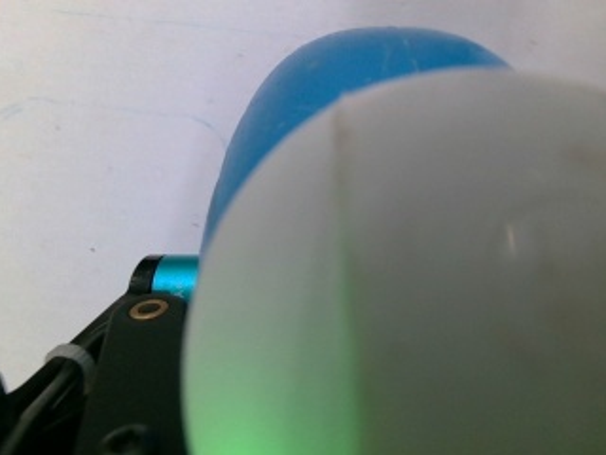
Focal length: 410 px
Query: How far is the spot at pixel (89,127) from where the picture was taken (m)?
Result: 0.302 meters.
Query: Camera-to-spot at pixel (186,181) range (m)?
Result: 0.287 meters.
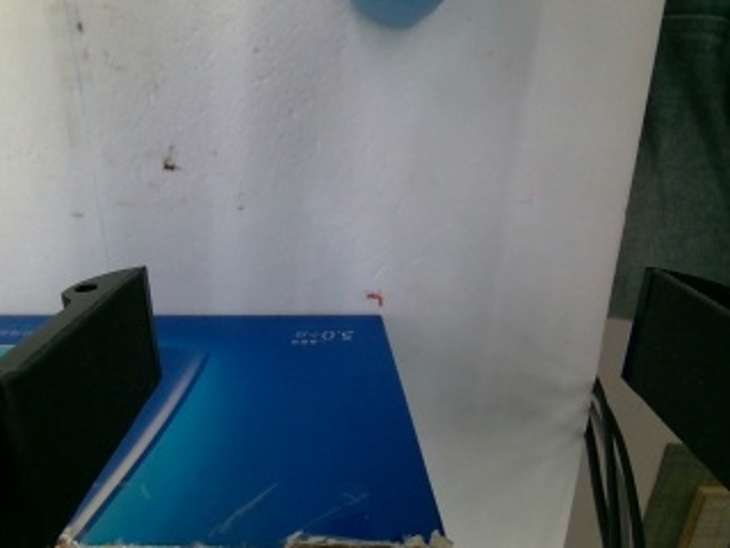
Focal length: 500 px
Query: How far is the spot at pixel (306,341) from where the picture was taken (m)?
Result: 0.258 meters.
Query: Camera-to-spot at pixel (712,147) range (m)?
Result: 0.342 meters.
